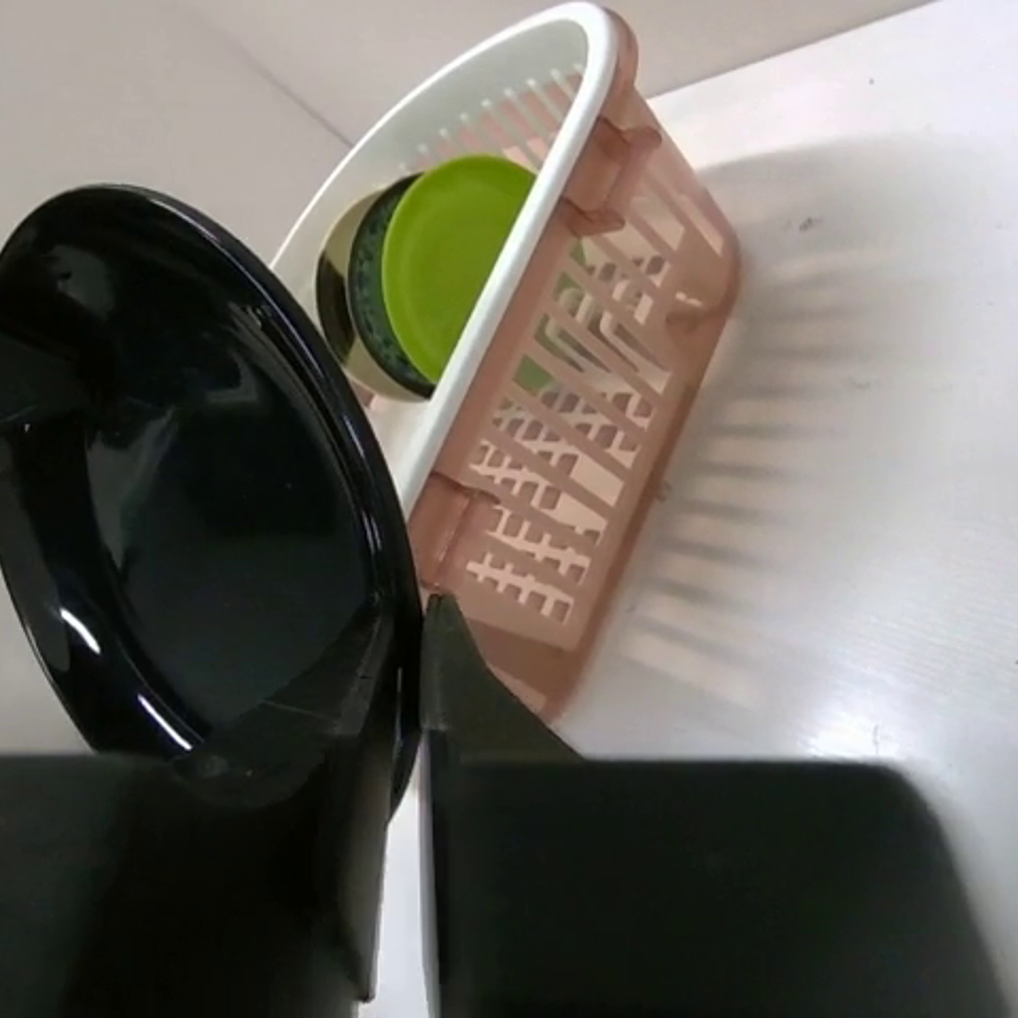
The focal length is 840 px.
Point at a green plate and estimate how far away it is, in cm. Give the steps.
Location: (452, 223)
Edge pixels: (397, 336), (484, 155)
Apparent span = sqrt((484 - 397)^2 + (336 - 155)^2) = 201 px
Physical span ≈ 12.4 cm
Distance from the camera = focal length * physical span / apparent span = 840 * 12.4 / 201 = 51.8 cm
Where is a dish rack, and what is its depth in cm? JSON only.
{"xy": [527, 467], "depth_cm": 38.3}
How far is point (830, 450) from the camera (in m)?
0.390
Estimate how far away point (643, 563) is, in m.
0.447
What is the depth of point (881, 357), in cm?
39.1
